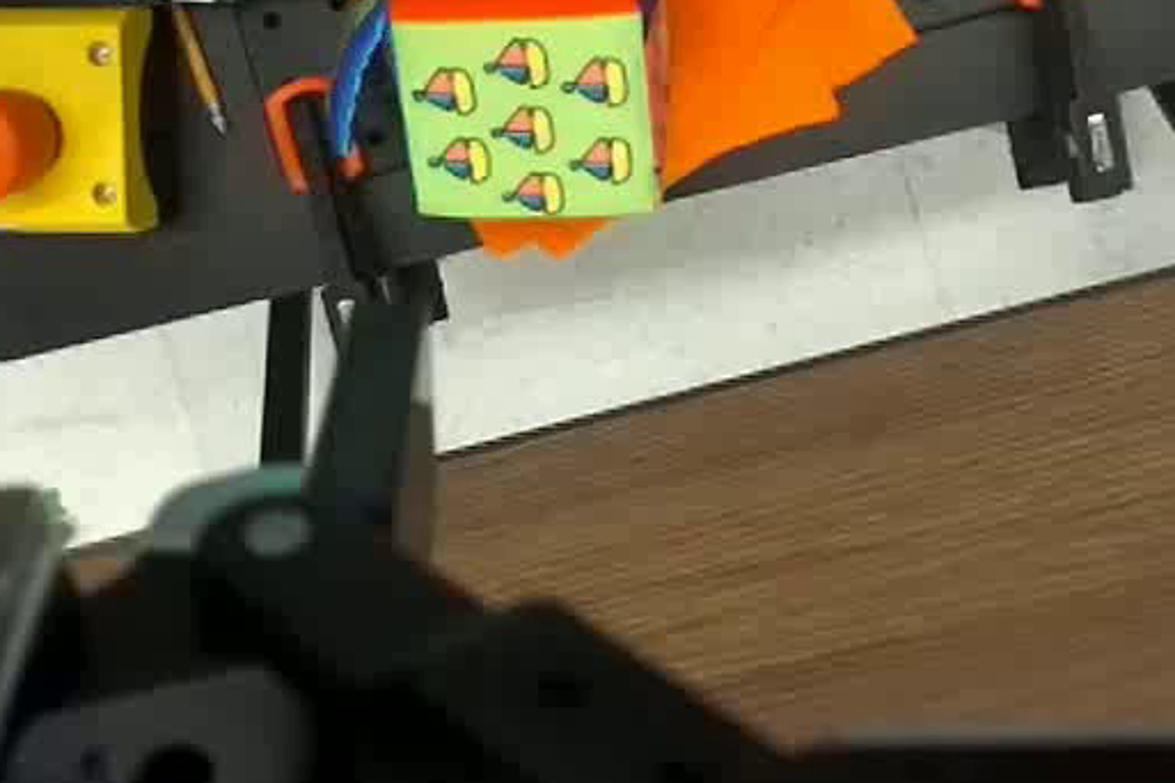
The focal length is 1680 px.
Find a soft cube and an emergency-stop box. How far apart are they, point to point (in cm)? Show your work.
Soft cube: at (525, 106), depth ≈ 50.9 cm
Emergency-stop box: at (101, 122), depth ≈ 57.8 cm
Offset in the image plane ≈ 14.9 cm
Depth offset = 57.8 − 50.9 = 6.9 cm
Straight-line distance = √(offset in the image plane² + depth offset²) = √(14.9² + 6.9²) = 16.4 cm
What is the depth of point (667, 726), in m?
0.088
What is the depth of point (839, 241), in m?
1.275
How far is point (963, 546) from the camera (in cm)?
63.1
